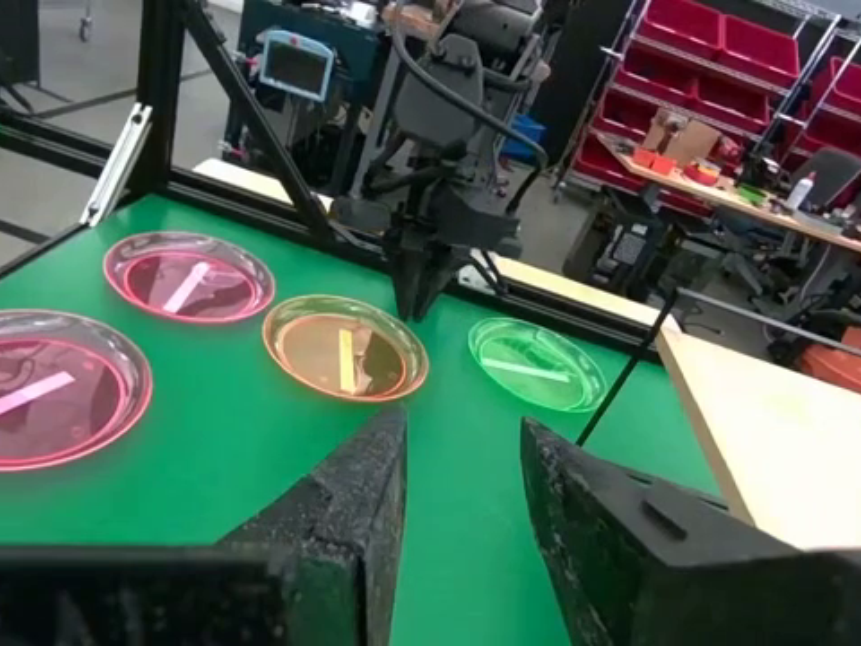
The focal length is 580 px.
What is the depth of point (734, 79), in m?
3.62
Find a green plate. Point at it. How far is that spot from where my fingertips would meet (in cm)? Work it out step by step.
Where the fingertips would meet: at (456, 425), depth ≈ 10.9 cm
Green plate: at (533, 361), depth ≈ 62.9 cm
Forward = object depth − fingertip depth = 62.9 − 10.9 = 52.0 cm
Right of the fingertips ≈ 13.3 cm
Down from the fingertips ≈ 1.9 cm
Distance = √(forward² + right² + down²) = √(52.0² + 13.3² + 1.9²) = 53.7 cm
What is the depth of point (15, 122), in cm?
70.2
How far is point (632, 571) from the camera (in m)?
0.06
